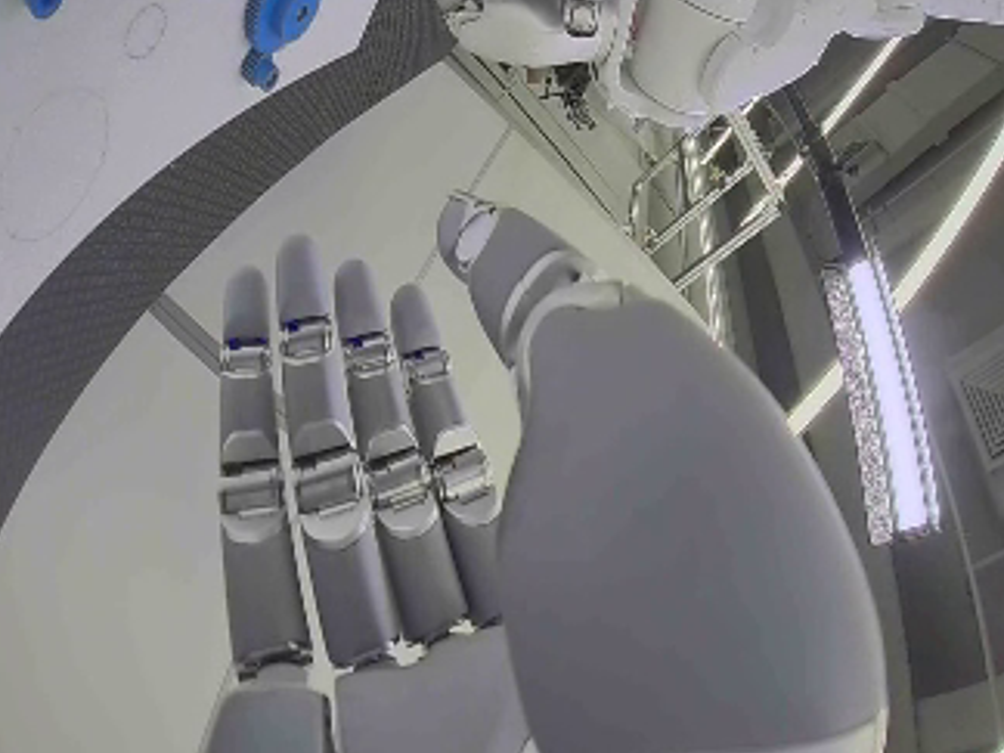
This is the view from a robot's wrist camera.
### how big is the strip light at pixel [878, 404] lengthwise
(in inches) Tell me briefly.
The span of the strip light at pixel [878, 404] along its longest direction is 14.3 inches.

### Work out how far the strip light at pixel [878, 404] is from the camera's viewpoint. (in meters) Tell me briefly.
In this image, the depth of the strip light at pixel [878, 404] is roughly 0.543 meters.

